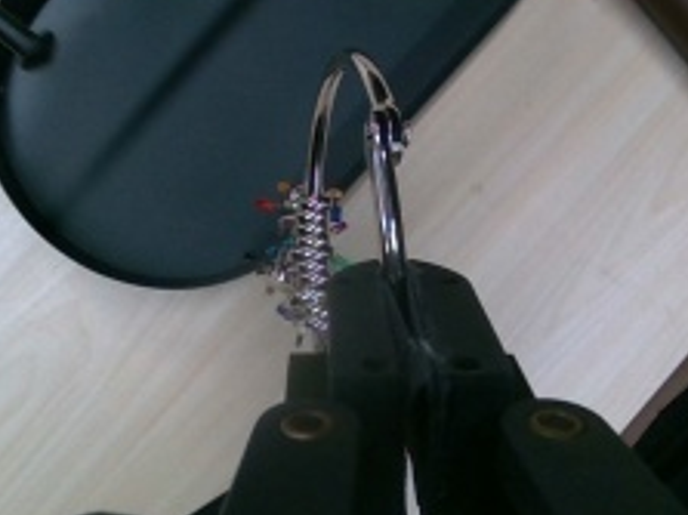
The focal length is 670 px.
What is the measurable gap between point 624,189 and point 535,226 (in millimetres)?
53

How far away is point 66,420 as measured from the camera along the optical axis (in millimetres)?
299

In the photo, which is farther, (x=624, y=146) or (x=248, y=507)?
(x=624, y=146)

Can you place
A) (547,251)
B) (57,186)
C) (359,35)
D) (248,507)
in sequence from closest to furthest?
(248,507) < (57,186) < (359,35) < (547,251)

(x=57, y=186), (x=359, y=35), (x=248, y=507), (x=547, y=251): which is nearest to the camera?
(x=248, y=507)

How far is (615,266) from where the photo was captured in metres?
0.350

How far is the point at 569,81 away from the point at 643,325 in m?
0.133

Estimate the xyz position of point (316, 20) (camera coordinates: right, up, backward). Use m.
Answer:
(-0.013, 0.108, -0.307)

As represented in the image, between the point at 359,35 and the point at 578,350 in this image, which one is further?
the point at 578,350

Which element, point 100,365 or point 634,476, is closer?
point 634,476

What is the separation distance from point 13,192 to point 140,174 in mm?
52

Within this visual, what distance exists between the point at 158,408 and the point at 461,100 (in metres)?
0.205

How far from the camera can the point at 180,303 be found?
0.306 m

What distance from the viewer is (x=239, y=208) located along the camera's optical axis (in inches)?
12.14

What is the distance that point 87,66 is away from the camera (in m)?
0.288

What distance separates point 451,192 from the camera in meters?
0.329

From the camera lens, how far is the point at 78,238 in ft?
0.964

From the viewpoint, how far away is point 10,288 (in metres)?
0.290

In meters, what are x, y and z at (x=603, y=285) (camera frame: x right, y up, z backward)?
(0.134, -0.015, -0.350)

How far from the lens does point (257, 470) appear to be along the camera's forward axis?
0.208 feet

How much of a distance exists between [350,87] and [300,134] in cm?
3.2

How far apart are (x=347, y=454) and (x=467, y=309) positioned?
1.41 inches

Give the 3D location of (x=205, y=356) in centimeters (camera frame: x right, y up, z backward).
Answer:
(-6.5, -4.6, -31.0)
